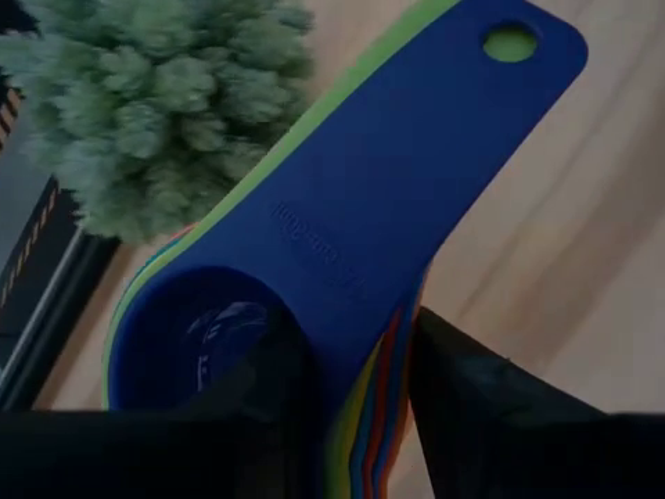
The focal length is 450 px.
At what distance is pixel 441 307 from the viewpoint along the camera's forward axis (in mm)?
254

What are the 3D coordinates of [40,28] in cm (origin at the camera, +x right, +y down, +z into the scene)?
(-11.6, -8.8, 17.5)

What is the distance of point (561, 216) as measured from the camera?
23.7cm

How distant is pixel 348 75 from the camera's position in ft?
0.302

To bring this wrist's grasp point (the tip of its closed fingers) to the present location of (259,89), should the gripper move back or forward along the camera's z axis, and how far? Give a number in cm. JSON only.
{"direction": "forward", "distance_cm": 6.8}

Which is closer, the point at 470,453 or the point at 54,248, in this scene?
the point at 470,453

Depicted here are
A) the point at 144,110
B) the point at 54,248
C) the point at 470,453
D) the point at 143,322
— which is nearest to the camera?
the point at 470,453

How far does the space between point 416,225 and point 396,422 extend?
0.157 ft

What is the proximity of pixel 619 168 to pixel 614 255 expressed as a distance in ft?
0.147

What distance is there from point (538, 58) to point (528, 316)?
183mm

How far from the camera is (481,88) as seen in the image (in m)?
0.085

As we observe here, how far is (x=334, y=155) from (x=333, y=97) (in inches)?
0.52

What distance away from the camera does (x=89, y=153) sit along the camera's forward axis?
6.56 inches

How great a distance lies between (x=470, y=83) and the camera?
0.085 meters

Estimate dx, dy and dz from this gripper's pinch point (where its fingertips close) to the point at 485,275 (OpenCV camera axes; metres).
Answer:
(0.076, -0.006, 0.138)

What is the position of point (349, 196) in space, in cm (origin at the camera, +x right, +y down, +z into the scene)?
(0.3, -1.0, 8.5)

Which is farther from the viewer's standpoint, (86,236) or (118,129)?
(86,236)

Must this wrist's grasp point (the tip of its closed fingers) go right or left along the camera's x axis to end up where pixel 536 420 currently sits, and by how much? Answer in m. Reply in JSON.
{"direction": "right", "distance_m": 0.018}

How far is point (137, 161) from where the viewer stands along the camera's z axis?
0.578 feet

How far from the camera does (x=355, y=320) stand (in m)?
0.079

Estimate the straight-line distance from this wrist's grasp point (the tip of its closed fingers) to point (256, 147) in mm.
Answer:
111

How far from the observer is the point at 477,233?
0.821ft

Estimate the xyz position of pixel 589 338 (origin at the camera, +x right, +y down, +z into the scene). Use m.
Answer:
(0.132, 0.046, 0.230)

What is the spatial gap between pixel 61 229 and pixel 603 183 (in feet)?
5.515

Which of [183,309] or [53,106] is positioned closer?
[183,309]

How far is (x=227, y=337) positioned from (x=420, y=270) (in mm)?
50

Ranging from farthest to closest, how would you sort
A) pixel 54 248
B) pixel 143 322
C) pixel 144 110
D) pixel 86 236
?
pixel 54 248, pixel 86 236, pixel 144 110, pixel 143 322
